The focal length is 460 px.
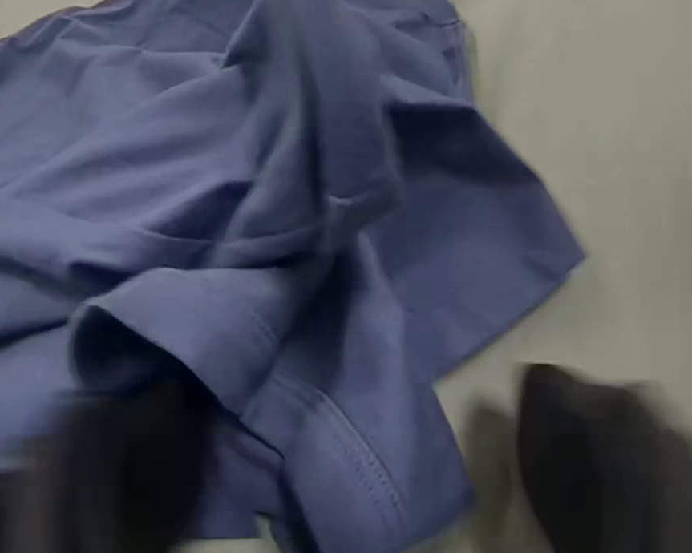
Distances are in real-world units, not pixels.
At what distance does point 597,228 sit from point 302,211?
107 mm

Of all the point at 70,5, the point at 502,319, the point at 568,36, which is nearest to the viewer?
the point at 502,319

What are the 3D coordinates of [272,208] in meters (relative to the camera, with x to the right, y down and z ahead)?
(-0.018, -0.016, 0.111)

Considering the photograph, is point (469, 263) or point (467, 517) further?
point (469, 263)

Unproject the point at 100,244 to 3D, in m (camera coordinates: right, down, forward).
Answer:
(-0.067, -0.006, 0.114)

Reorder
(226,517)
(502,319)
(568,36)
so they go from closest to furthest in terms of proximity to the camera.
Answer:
(226,517) → (502,319) → (568,36)

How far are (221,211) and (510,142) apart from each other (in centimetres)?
11.9

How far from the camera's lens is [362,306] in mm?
113

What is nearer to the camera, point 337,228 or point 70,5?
point 337,228

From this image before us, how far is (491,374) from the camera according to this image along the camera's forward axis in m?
0.119

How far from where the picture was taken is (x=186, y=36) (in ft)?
0.700

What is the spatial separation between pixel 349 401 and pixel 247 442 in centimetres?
2.5

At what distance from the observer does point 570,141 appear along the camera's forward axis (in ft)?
0.553

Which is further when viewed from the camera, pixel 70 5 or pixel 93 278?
pixel 70 5

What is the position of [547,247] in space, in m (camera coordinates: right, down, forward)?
(0.057, -0.007, 0.121)

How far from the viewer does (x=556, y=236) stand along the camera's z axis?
0.122 m

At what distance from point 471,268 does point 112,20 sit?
0.267 metres

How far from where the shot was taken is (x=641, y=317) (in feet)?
0.422

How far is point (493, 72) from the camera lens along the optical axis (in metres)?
0.195

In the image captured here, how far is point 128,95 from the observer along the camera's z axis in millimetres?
162

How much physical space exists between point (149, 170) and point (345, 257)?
68 millimetres

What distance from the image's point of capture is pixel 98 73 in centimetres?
17.4

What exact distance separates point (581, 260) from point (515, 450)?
65 mm
